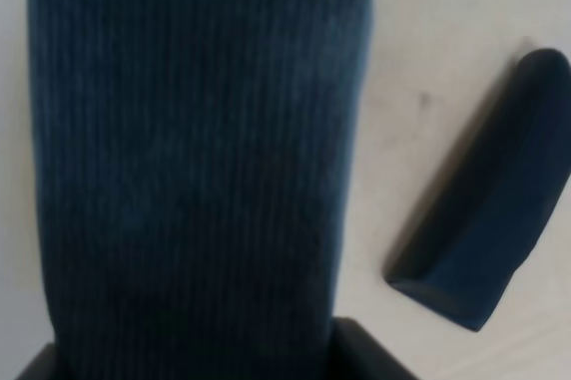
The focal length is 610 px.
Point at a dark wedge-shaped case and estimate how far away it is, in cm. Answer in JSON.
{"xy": [481, 206], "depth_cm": 35.8}
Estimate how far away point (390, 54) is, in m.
0.377
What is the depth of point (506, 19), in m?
0.401
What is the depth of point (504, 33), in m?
0.400
